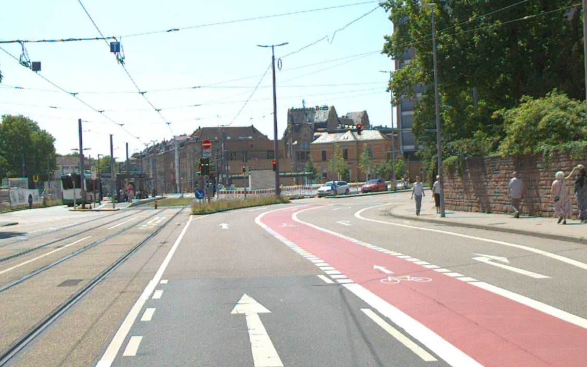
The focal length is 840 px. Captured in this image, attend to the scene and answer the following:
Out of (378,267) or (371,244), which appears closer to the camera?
(378,267)

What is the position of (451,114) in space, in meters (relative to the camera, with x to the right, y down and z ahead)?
(10.98, -4.60, 58.16)

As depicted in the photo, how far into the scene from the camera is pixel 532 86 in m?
34.9

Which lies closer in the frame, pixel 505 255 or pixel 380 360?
pixel 380 360

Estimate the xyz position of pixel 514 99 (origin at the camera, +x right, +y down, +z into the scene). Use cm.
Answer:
(1040, -377, 3950)

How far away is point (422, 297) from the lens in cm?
1111

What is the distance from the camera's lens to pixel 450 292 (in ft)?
37.8

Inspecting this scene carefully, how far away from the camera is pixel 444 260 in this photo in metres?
16.2

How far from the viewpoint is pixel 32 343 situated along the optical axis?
27.6ft

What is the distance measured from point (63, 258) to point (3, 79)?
800 inches

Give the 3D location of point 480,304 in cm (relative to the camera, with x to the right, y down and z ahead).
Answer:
(232, 143, 1036)

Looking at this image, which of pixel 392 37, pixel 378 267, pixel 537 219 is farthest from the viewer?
pixel 392 37

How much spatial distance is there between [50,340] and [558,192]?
66.3 ft

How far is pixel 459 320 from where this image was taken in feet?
30.1

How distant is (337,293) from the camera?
38.4 feet

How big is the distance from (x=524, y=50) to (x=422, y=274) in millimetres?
27794

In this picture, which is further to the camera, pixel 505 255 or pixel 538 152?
pixel 538 152

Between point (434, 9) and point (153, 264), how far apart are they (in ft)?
98.2

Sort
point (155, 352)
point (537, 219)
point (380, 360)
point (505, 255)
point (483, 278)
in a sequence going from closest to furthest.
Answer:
point (380, 360), point (155, 352), point (483, 278), point (505, 255), point (537, 219)

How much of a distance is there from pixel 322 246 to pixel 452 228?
25.8ft

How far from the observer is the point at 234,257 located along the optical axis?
1849cm

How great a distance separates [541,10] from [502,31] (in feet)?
11.1

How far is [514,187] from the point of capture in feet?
101
